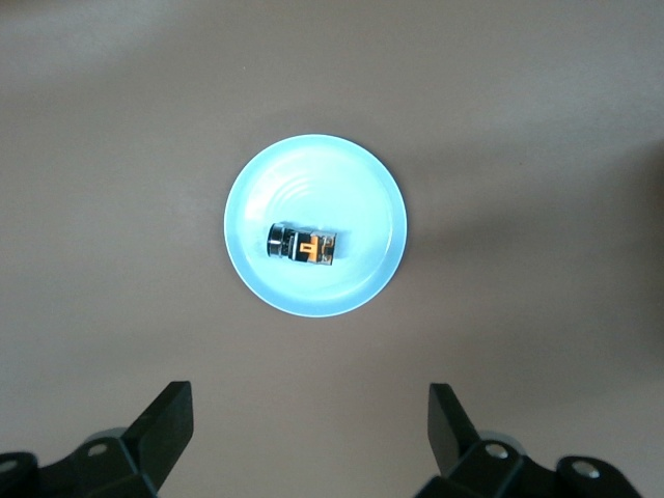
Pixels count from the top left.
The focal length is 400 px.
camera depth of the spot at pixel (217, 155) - 16.3 inches.
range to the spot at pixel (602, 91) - 15.4 inches.
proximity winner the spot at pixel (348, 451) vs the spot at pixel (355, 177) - The spot at pixel (355, 177).
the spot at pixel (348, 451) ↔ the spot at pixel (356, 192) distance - 11.8 inches.
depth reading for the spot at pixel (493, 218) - 16.3 inches.
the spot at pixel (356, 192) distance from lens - 16.1 inches.
